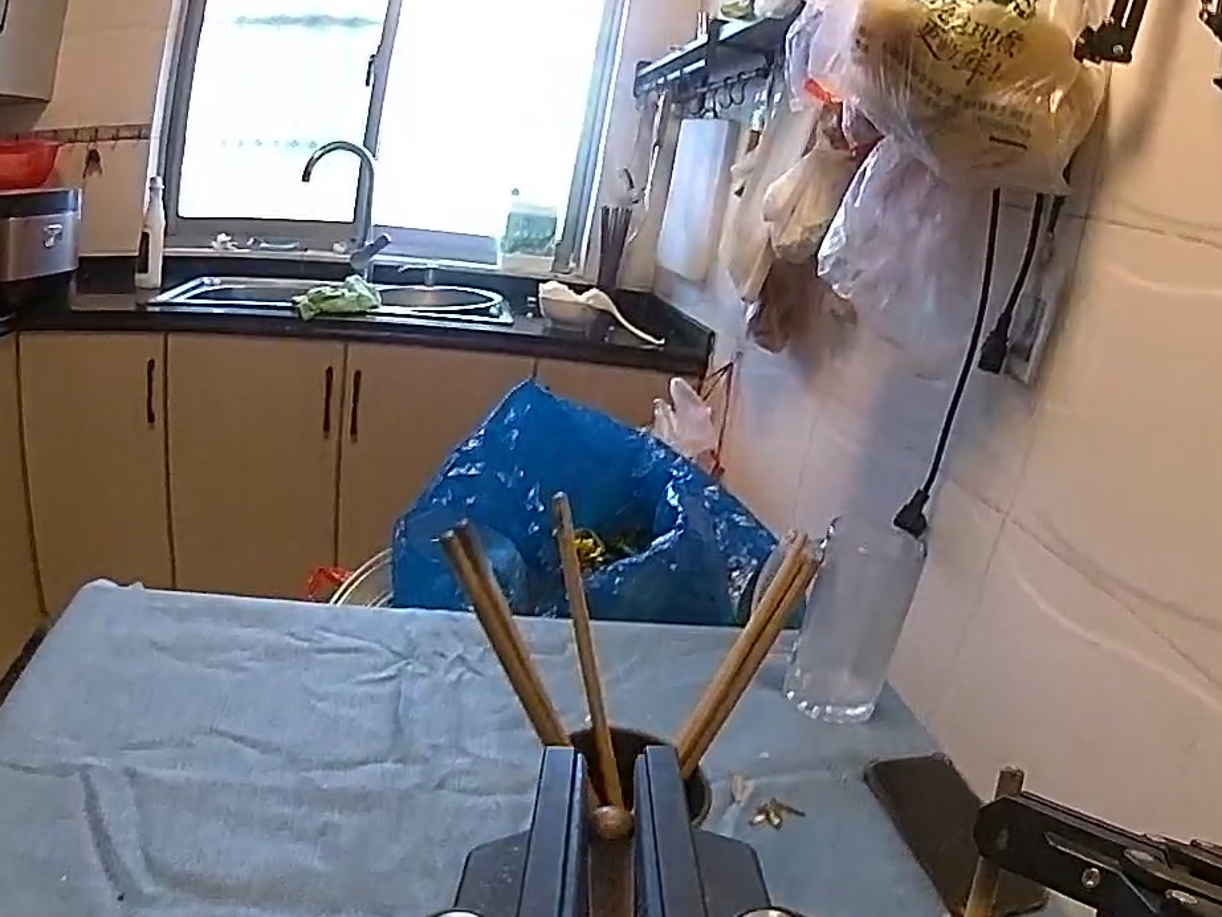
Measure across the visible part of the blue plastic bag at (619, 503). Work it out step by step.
Actual size ~ 38.0 cm
Opposite edges: (424, 491), (748, 512)
Size in the image = sqrt((748 - 424)**2 + (512 - 491)**2) = 325 px
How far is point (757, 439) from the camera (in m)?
1.337
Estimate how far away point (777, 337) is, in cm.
119.1
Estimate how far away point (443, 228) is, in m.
1.977
